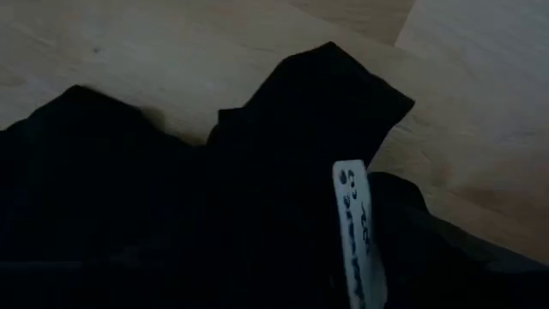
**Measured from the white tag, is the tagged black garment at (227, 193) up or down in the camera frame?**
up

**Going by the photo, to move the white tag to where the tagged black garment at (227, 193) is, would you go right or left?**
left

